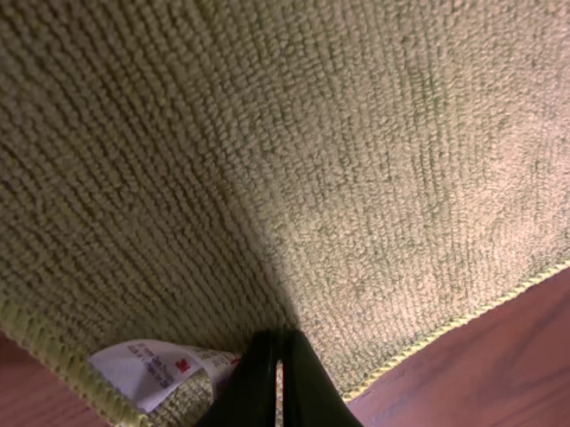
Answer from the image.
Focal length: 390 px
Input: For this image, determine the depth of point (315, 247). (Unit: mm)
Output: 86 mm
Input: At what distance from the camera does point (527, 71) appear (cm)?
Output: 8.2 cm
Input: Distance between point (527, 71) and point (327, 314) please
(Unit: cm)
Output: 7.0 cm
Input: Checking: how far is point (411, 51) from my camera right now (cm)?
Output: 7.0 cm
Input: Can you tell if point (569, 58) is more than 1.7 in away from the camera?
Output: Yes
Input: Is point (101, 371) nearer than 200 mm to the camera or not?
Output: Yes
